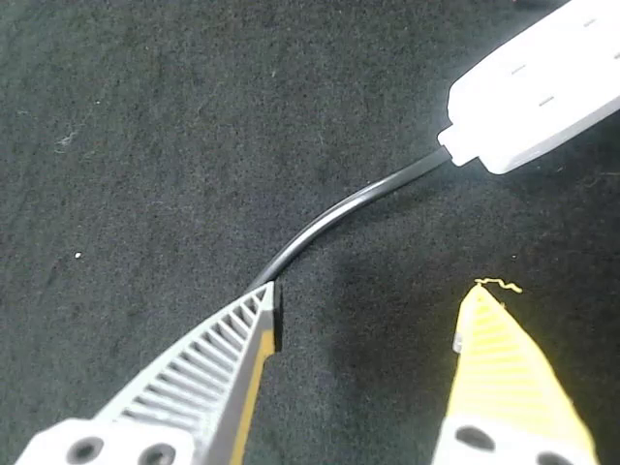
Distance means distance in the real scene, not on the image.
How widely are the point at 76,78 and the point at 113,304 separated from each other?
99 millimetres

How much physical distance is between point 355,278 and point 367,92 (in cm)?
6.4

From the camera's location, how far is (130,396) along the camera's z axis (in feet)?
0.281

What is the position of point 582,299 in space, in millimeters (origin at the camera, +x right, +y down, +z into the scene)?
(79, 20, 124)

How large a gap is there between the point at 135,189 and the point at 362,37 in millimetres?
102

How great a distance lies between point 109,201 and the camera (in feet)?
0.574

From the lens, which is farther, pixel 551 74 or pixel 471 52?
pixel 471 52

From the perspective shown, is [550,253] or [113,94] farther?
[113,94]

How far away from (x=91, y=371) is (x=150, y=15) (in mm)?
144

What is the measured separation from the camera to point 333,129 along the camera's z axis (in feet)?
0.503

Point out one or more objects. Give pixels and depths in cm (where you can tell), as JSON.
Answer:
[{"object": "black cable", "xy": [338, 207]}, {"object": "white outlet block", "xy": [542, 86], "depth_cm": 11.6}]

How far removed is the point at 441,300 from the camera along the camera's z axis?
0.134 m

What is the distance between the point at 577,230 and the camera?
5.01 inches

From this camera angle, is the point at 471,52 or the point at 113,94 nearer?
the point at 471,52

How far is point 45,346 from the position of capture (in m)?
0.173

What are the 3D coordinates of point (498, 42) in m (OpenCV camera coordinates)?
(0.064, -0.059, 0.142)

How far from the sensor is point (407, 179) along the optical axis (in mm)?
138

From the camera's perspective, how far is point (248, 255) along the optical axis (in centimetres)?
15.5
